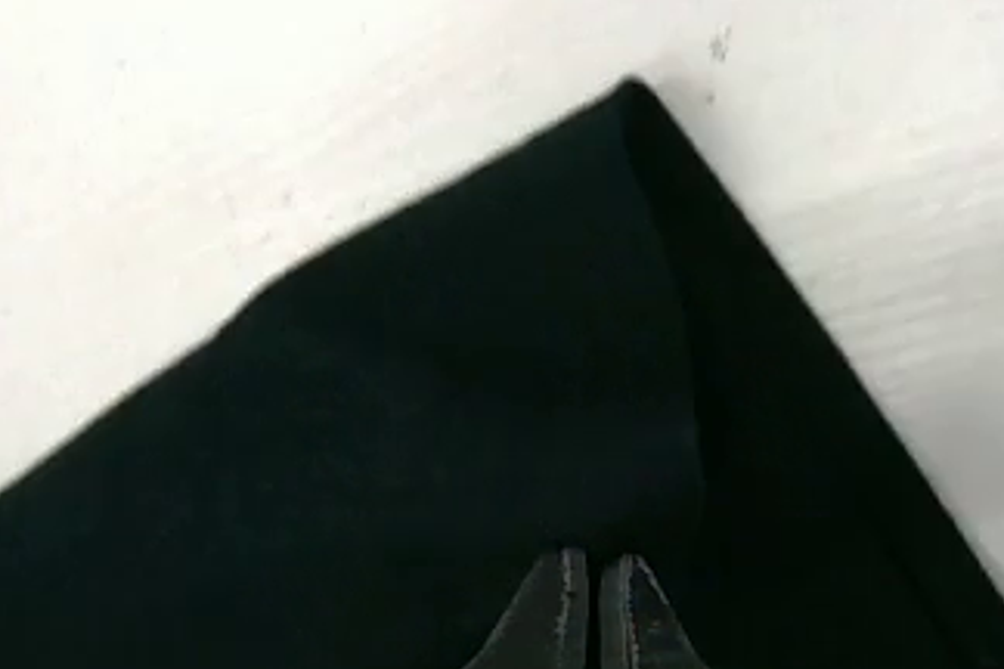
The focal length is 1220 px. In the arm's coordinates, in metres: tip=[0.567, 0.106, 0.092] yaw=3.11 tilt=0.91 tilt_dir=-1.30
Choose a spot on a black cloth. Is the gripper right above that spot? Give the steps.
Black cloth: pixel (565, 354)
Where the gripper would land: (740, 531)
Gap right in the image ≈ -0.030 m
Gap up in the image ≈ 0.030 m
Image right, in the arm's axes = (cos(yaw), sin(yaw)) = (cos(3.11), sin(3.11)) = (-1.000, 0.032)
Image up, in the arm's axes = (-sin(yaw), cos(yaw)) = (-0.032, -1.000)
Move = gap right * image right + gap up * image up = -0.030 * (-1.000, 0.032) + 0.030 * (-0.032, -1.000) = (0.029, -0.031) m
Goal = tip + move = (0.567, 0.106) + (0.029, -0.031) = (0.596, 0.075) m
Distance to move = sqrt(0.029^2 + (-0.031)^2) = 0.042 m
Lined up (within 0.02 m)? 0.042 >= 0.02, so no
